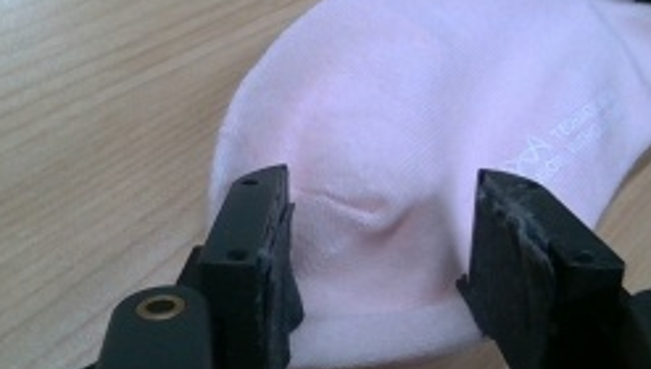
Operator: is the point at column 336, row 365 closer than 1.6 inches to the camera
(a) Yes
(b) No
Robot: b
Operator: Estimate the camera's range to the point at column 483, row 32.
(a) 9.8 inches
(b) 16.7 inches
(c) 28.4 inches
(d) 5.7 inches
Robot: d
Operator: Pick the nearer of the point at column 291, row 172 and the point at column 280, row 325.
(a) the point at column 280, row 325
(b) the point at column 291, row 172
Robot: a
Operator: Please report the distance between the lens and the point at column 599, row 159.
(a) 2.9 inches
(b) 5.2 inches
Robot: b
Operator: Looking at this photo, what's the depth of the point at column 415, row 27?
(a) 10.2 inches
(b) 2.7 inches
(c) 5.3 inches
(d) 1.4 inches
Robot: c
